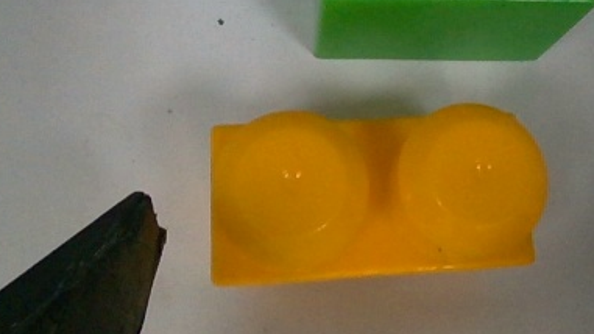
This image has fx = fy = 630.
Operator: What's your best estimate of how long the orange-yellow block is?
Robot: 5.5 cm
Operator: For a two-finger grasp, how wide is the orange-yellow block?
Robot: 2.9 cm
Operator: What's the distance from my viewpoint to the orange-yellow block?
Robot: 9.8 cm
